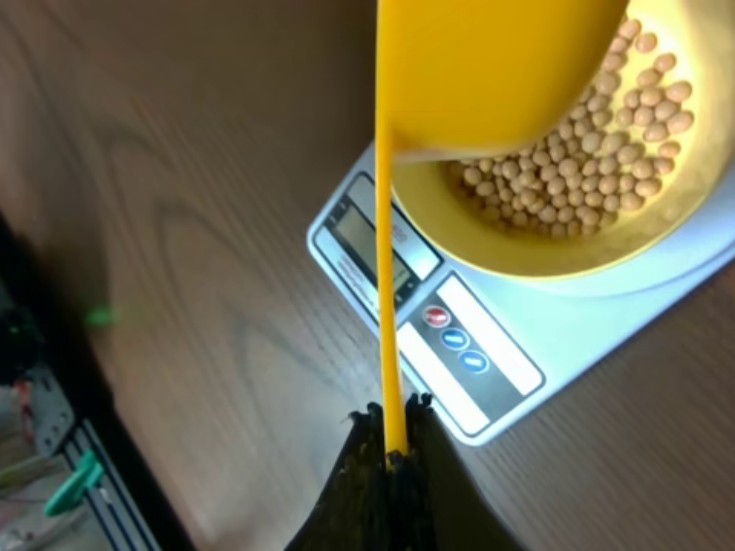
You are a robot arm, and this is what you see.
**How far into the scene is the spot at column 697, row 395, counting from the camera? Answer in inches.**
About 8.3 in

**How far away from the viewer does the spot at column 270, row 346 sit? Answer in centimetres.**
About 33.2 cm

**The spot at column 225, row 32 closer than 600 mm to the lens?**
Yes

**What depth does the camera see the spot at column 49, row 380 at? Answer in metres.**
About 0.422 m

